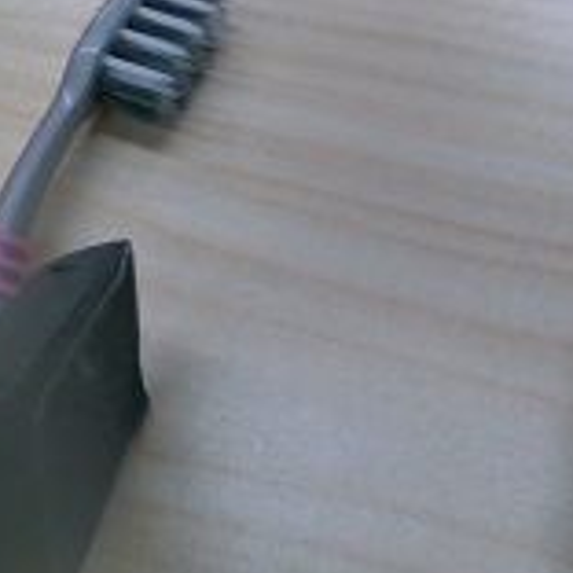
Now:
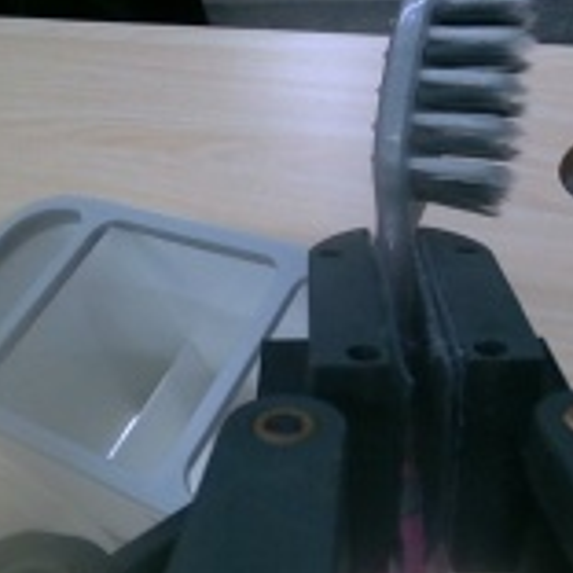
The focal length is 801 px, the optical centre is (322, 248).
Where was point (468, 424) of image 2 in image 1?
on the gripper
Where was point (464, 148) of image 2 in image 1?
moved
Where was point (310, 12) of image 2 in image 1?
out of view
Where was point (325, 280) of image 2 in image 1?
on the gripper
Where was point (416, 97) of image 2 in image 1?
moved
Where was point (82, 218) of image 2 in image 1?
out of view
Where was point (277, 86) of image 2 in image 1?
out of view
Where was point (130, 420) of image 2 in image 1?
out of view
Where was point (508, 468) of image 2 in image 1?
on the gripper
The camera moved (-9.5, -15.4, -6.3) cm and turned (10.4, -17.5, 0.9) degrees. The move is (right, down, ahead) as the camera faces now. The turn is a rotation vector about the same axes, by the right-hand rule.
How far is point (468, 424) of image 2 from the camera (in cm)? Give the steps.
In image 1: it moves with the camera, so can't triangulate
Depth ≈ 7.8 cm
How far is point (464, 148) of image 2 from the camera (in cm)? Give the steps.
In image 1: it moved, so can't triangulate
Depth ≈ 9.1 cm
